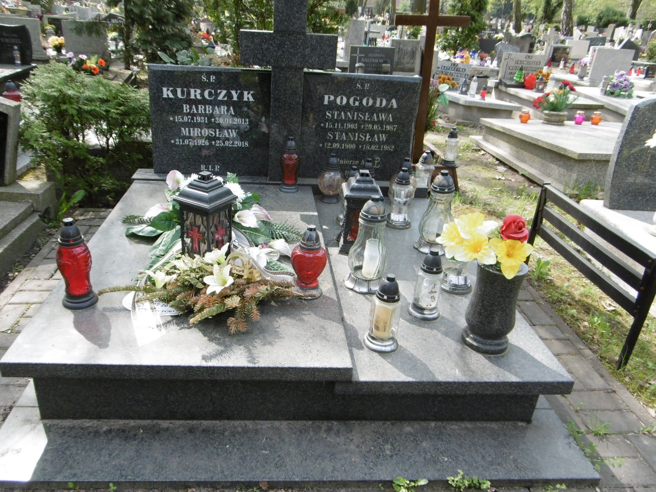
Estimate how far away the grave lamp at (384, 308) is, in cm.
165.7
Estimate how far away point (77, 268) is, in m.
1.639
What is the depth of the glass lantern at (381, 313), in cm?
165.7
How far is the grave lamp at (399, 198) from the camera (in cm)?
254.6
